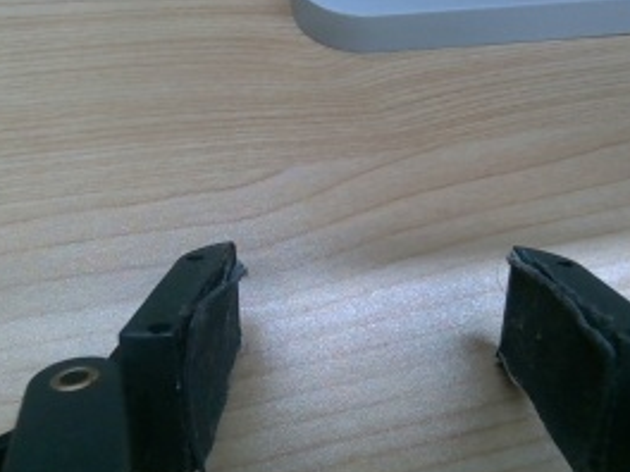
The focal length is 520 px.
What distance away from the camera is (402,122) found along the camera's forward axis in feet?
0.468

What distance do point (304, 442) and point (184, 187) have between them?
6.8cm

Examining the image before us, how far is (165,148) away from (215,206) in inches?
0.93

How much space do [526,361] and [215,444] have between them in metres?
0.059

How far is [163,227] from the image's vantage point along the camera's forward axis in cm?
12.4

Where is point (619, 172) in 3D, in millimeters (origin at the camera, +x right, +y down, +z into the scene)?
(79, -16, 133)

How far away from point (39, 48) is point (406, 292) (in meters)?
0.131

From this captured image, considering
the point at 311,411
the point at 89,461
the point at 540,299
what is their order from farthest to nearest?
the point at 311,411, the point at 540,299, the point at 89,461

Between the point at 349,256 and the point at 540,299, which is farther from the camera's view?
the point at 349,256

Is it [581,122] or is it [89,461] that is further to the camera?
[581,122]

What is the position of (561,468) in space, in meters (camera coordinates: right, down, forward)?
(0.047, 0.044, 0.095)

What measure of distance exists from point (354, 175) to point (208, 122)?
0.141ft

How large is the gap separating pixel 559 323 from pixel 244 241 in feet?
0.234

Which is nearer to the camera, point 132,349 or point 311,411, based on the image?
point 132,349

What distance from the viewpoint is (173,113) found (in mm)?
144

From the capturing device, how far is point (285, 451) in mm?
97

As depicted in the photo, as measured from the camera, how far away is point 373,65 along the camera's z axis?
155 mm

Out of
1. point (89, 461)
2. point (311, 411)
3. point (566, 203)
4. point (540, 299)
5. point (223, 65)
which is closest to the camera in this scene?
point (89, 461)

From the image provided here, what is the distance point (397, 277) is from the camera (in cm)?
11.7

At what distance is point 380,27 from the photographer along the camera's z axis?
0.153 meters

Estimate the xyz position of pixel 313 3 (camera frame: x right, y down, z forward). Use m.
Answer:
(0.000, -0.068, 0.153)

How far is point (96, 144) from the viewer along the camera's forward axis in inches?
5.44

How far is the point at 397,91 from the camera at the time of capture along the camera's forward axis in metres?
0.149
